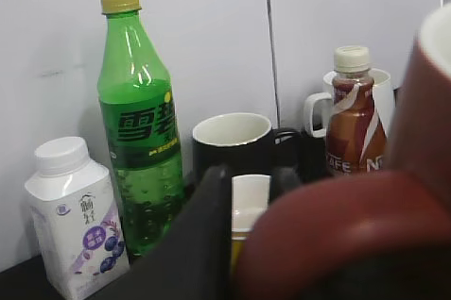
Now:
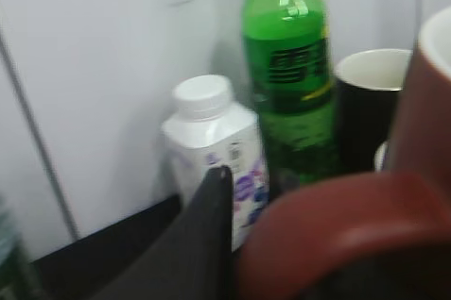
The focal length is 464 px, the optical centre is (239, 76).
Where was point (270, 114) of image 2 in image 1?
[121, 169]
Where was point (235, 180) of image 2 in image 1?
[87, 230]
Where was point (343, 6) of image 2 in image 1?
[202, 78]
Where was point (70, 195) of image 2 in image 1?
out of view
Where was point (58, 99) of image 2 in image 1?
out of view
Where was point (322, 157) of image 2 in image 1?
[170, 206]
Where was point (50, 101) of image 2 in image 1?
out of view
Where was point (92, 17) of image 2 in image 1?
out of view
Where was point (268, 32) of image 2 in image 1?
[118, 98]
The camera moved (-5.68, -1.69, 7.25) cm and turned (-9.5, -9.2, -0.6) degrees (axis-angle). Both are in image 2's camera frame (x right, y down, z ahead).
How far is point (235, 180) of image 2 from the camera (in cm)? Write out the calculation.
In image 1: (87, 230)
Lens distortion: small
Without the rotation = (87, 230) rotated by (9.5, 9.2, 0.6) degrees = (169, 143)
Disparity in x = 169 - 235 = -66 px
Pixels from centre = 169 - 239 = -70 px
Depth = (focal length * move right - pixels from centre * move ahead) / disparity = (464 * (-5.68) - (-70) * 7.25) / (-66) = (-2635.52 - (-507.5)) / (-66) = -2128.02 / (-66) = 32.2 cm
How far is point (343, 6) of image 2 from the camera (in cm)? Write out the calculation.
In image 1: (202, 78)
Lens distortion: small
Without the rotation = (202, 78) rotated by (9.5, 9.2, 0.6) degrees = (277, 0)
Disparity in x = 277 - 343 = -66 px
Pixels from centre = 277 - 239 = 38 px
Depth = (focal length * move right - pixels from centre * move ahead) / disparity = (464 * (-5.68) - 38 * 7.25) / (-66) = (-2635.52 - 275.5) / (-66) = -2911.02 / (-66) = 44.1 cm
